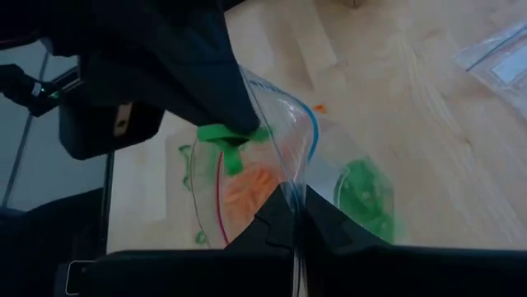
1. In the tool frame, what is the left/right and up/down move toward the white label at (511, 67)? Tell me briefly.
It's 0.244 m right and 0.040 m up.
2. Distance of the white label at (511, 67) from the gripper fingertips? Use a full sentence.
From the end effector fingertips to the white label at (511, 67) it is 0.312 m.
